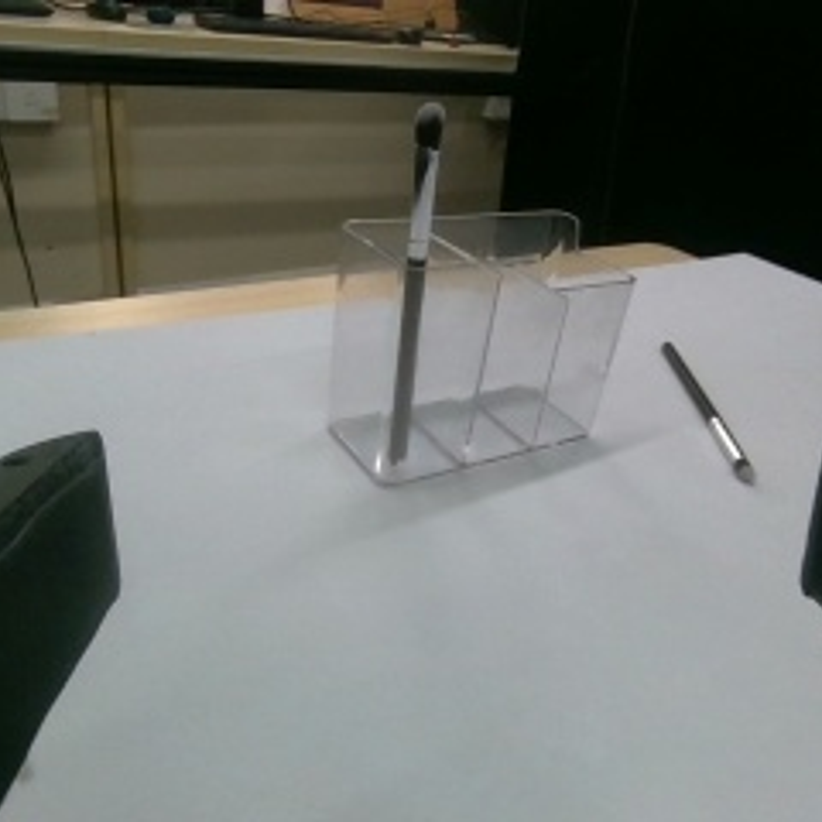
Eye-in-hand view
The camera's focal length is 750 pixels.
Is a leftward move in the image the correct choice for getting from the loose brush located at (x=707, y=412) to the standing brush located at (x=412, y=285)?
Yes
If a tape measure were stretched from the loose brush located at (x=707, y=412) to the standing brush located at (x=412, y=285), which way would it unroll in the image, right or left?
Left
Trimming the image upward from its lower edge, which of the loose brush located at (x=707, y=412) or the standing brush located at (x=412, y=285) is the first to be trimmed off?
The loose brush
